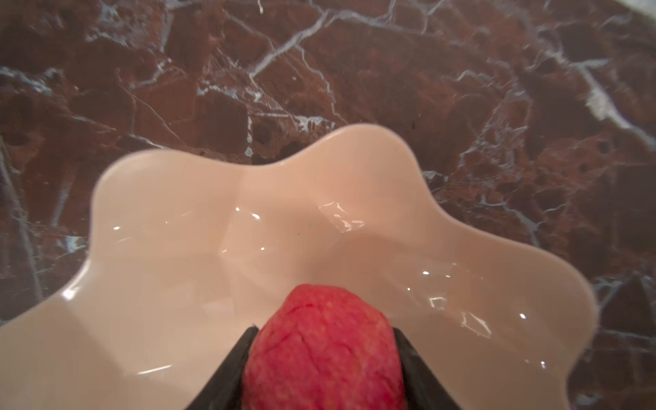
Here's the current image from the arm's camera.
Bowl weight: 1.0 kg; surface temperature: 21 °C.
(1) What is the true 3D distance from the bowl at column 178, row 199 to the spot at column 284, row 329?
Solution: 0.067 meters
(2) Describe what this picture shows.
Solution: A rounded red object is held between dark gripper fingers over a pale, wavy-edged bowl on a dark reddish-brown marbled surface.
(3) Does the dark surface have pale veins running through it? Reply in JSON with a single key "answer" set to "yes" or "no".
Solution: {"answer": "yes"}
(4) Under 0.07 meters from the camera, the bowl at column 178, row 199? Return a boolean.
Solution: false
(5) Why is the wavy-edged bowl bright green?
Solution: The bowl isn't green; it is a pale peach or cream colour.
(6) how about the point at column 325, row 362, is it farther than 0.1 meters from the camera
Return a boolean.
Solution: false
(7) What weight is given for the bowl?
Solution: 1.0 kg
